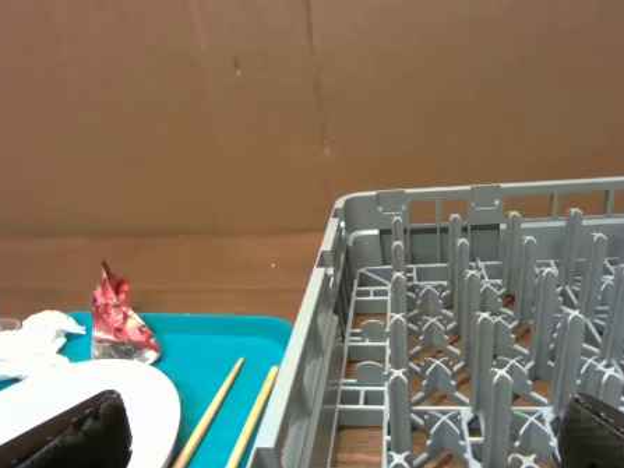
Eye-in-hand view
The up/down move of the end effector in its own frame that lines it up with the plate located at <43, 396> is 19 cm down.
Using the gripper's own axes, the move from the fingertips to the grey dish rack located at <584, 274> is 20 cm right, 11 cm down and 27 cm forward.
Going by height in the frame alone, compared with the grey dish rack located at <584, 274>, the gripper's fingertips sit lower.
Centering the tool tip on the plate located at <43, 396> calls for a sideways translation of 24 cm left.
